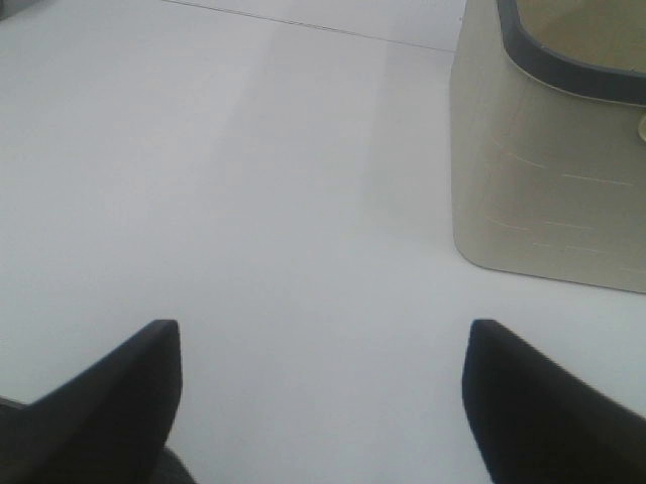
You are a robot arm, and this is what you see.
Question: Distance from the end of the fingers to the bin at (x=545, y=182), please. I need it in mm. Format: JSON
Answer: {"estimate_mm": 295}

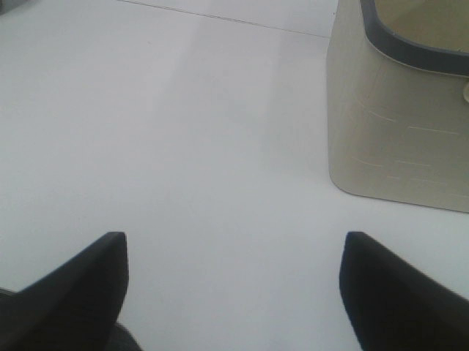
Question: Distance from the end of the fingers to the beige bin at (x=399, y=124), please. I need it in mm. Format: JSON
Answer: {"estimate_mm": 291}

